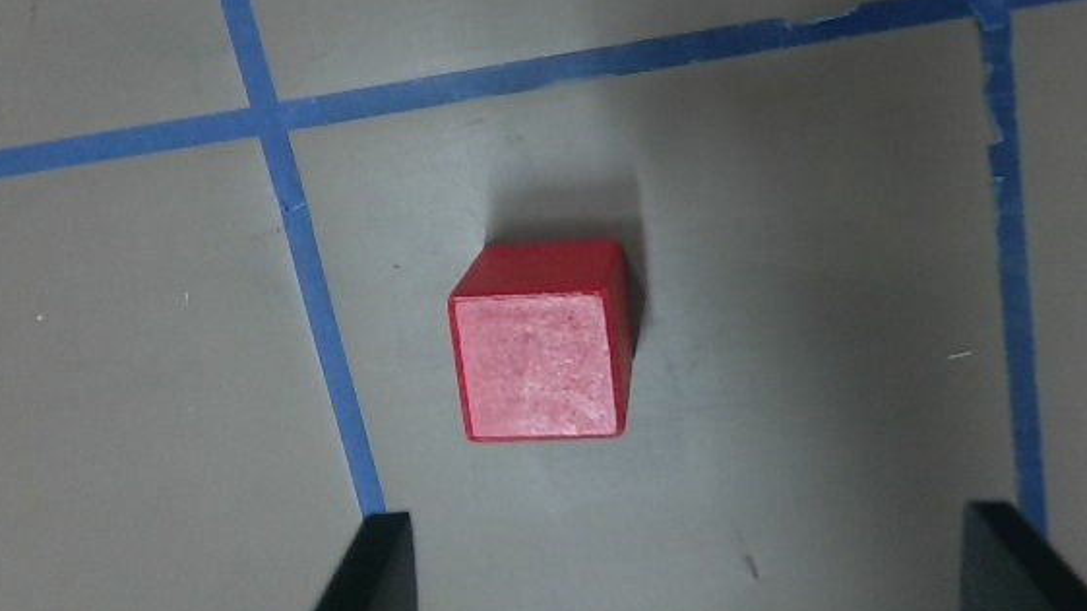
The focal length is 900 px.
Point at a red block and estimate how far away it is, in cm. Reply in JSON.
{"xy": [539, 309], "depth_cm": 26.2}
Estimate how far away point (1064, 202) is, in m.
0.29
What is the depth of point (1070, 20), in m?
0.28
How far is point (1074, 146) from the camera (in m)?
0.29
